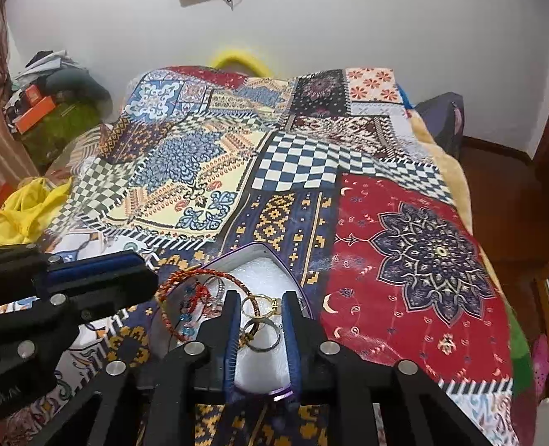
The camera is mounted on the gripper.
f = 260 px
Seen from the camera, of point (60, 241) and point (223, 282) the further one is point (60, 241).
Point (327, 250) sits 0.194 m from the camera.
From the viewpoint of this photo, point (312, 352) is 0.077 m away.
Point (247, 152) sits 0.295 m from the camera.
In camera coordinates, point (126, 300) has a depth of 0.094 m.
From where the picture was taken, point (67, 110) is about 1.090 m away.
